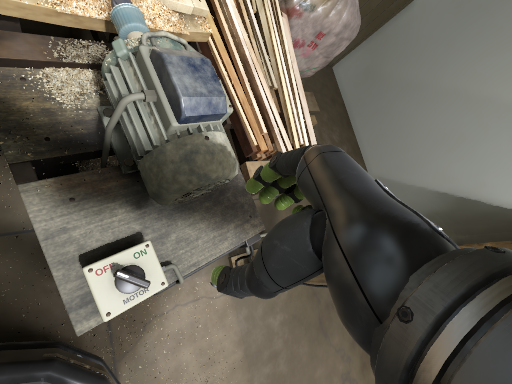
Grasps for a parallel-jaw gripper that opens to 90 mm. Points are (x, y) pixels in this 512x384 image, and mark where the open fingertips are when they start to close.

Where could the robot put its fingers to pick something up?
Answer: [[83, 298], [160, 260]]

